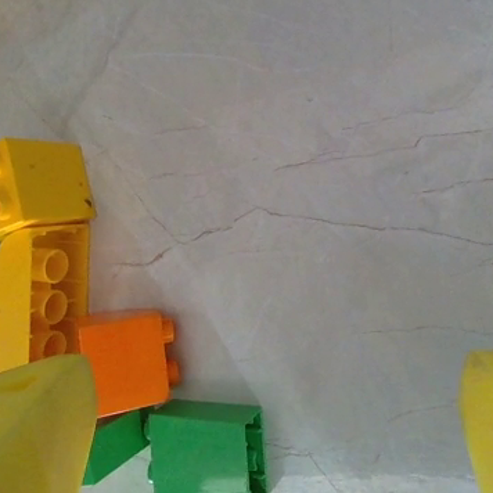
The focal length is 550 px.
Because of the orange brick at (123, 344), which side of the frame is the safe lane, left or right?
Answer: Right
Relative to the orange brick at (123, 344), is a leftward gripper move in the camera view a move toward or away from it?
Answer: Toward
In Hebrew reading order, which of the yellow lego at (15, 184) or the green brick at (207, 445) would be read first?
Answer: The green brick
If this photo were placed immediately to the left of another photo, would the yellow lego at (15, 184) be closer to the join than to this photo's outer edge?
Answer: No
